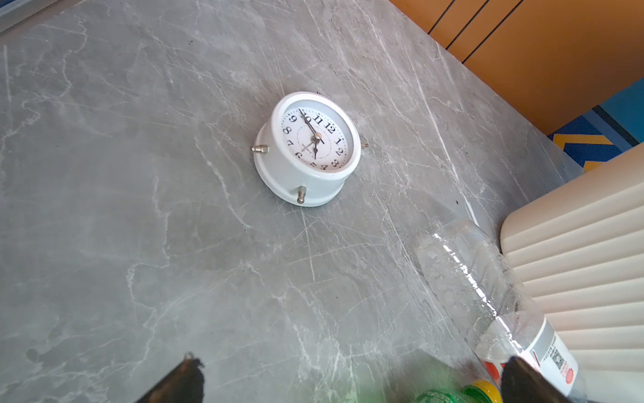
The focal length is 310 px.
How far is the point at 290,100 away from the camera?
259 millimetres

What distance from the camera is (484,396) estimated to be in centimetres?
24.4

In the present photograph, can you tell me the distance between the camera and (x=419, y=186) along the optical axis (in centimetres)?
34.5

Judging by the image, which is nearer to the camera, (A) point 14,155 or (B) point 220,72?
(A) point 14,155

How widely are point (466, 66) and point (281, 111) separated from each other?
0.39 metres

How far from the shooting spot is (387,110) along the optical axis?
371 mm

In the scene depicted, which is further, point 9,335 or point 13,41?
point 13,41

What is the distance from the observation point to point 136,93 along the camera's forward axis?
267 millimetres

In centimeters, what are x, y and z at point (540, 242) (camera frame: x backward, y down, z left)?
(-30.2, 4.0, -22.8)

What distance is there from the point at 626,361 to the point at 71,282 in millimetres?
411

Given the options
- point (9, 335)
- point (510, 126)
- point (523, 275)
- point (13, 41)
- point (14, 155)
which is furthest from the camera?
point (510, 126)

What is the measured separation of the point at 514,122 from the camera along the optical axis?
47.7 cm

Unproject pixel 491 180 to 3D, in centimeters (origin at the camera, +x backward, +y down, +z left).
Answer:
(-39.8, -2.6, -23.0)

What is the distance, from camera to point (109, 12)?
28.4 cm

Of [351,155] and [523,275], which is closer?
[351,155]

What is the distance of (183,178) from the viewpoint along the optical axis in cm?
25.5

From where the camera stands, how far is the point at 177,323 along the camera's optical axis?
21.9cm

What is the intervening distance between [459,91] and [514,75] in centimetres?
11.1

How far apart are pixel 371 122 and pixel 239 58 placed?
15.0 cm

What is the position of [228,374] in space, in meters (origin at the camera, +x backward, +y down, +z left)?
(-0.218, 0.108, 0.061)

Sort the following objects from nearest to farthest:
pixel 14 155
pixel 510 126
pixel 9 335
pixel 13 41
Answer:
1. pixel 9 335
2. pixel 14 155
3. pixel 13 41
4. pixel 510 126

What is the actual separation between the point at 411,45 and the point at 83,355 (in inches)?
18.49

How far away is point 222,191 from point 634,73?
0.57 metres
